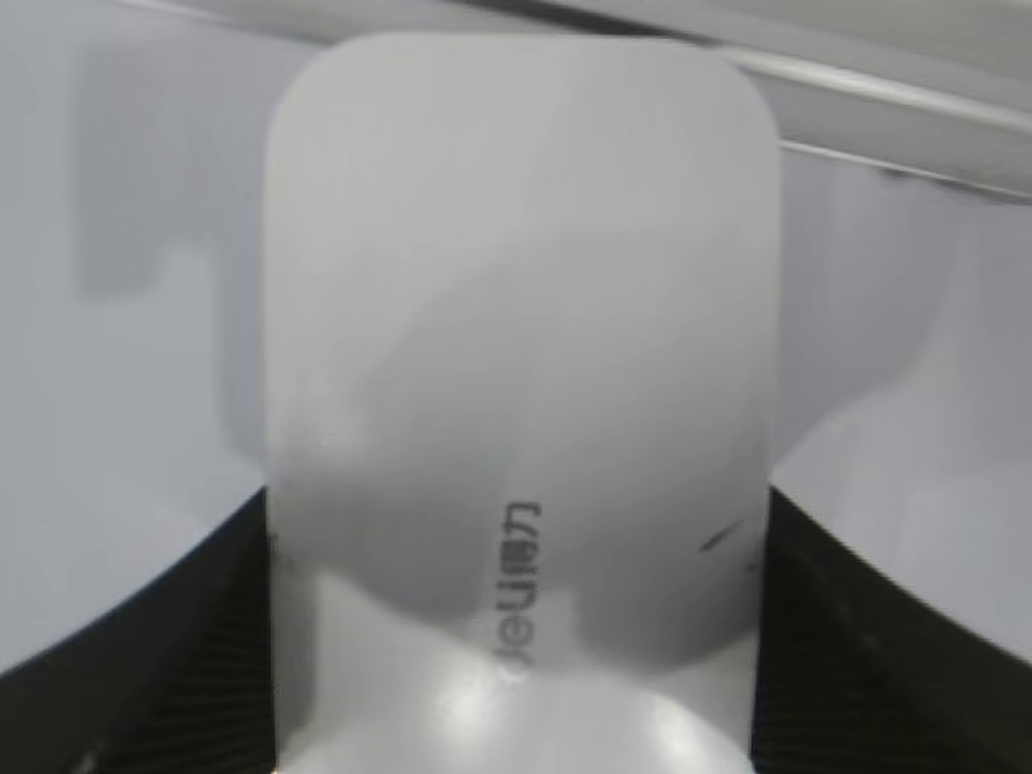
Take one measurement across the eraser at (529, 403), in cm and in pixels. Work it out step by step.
Physical size ~ 6.3 cm
Edge pixels: (266, 403), (774, 403)
Size in the image = 774 - 266 = 508 px
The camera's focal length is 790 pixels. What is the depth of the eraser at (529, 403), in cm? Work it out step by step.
Distance = focal length * physical size / size in the image = 790 * 6.3 / 508 = 9.8 cm
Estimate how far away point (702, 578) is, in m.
0.10
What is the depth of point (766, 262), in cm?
9.6
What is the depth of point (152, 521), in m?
0.13
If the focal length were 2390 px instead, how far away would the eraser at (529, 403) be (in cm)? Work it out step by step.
Distance = focal length * physical size / size in the image = 2390 * 6.3 / 508 = 29.6 cm
